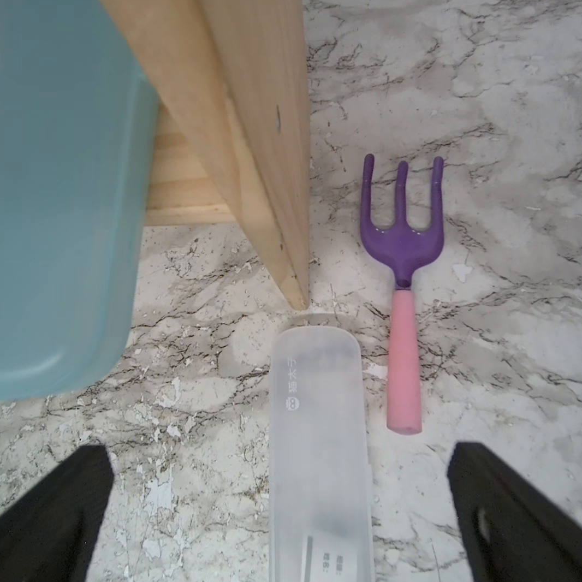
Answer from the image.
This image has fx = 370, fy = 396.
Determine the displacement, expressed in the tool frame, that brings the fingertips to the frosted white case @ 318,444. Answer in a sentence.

The TCP reaches the frosted white case @ 318,444 after a tool-frame translation of 31 mm to the right, 152 mm down and 129 mm forward.

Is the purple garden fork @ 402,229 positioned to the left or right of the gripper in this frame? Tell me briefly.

My answer: right.

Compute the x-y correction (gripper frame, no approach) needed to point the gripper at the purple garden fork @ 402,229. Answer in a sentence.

It's 111 mm to the right and 34 mm down.

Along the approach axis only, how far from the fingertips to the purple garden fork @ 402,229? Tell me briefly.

Approximately 240 mm.

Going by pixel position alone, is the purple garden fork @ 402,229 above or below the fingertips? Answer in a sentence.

The purple garden fork @ 402,229 appears above the fingertips in the shot.

